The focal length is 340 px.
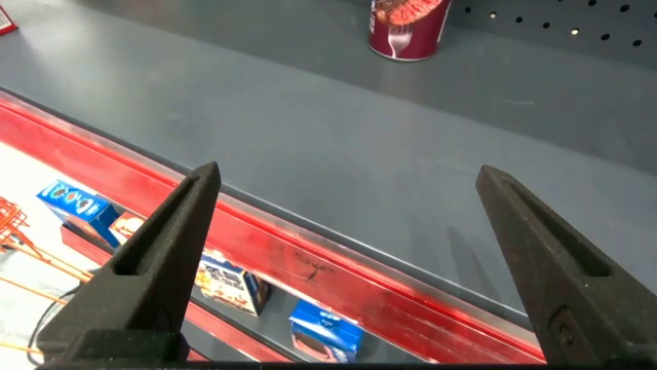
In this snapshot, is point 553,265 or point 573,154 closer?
point 553,265

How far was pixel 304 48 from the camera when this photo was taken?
0.29 metres

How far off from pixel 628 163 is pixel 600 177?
25 mm

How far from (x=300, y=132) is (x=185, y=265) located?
0.14m

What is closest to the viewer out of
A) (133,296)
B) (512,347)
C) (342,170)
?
(133,296)

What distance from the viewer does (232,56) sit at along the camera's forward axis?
28.7 centimetres

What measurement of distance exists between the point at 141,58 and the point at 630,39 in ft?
1.38

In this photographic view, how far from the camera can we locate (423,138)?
0.22m

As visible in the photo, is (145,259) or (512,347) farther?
(512,347)

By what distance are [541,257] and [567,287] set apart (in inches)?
0.42

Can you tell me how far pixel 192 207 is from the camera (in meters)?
0.10

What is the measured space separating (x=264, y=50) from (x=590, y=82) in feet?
0.86

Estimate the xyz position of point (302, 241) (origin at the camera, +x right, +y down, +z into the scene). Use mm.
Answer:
(-12, 29, 176)

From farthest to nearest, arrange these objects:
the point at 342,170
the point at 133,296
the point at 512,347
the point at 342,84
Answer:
1. the point at 342,84
2. the point at 342,170
3. the point at 512,347
4. the point at 133,296

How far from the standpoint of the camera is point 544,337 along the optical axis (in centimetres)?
8.7

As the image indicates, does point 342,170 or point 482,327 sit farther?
point 342,170

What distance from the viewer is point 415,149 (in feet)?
0.69

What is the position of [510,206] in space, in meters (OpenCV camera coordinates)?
(0.055, 0.006, 0.101)

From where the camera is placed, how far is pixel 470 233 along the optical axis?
0.17 meters

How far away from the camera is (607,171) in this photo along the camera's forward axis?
19.7 centimetres

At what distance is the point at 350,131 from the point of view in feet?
0.72

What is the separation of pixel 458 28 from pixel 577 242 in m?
0.30

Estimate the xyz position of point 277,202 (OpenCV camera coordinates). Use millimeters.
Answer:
(-26, 10, 181)
